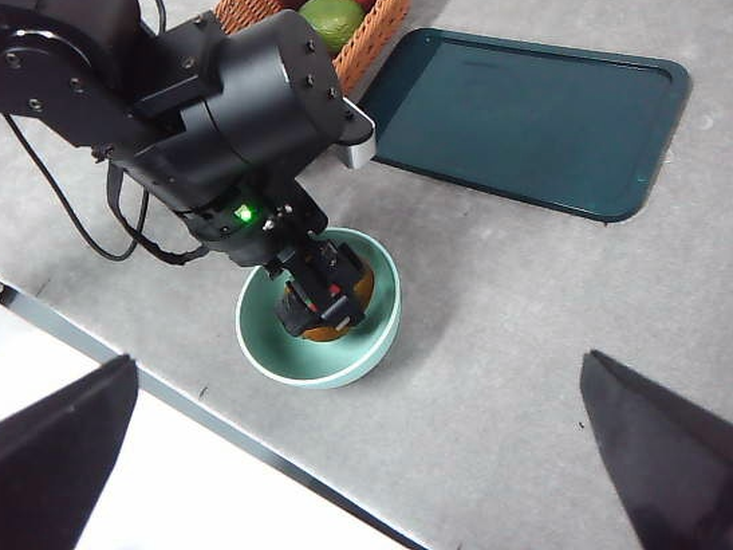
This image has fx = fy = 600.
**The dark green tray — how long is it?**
Roughly 26.9 cm

